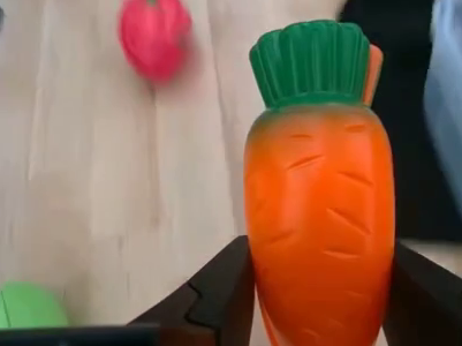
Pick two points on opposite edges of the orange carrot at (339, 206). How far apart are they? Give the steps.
Physical span: about 3.2 cm
Opposite edges: (245, 206), (394, 206)
Span in pixels = 394 - 245 = 149 px
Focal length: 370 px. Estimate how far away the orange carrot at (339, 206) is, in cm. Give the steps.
Depth = focal length * physical span / span in pixels = 370 * 3.2 / 149 = 7.9 cm
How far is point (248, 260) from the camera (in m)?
0.087
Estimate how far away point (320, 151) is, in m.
0.076
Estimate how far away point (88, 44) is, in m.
0.297
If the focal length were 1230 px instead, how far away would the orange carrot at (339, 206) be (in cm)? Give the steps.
Depth = focal length * physical span / span in pixels = 1230 * 3.2 / 149 = 26.4 cm
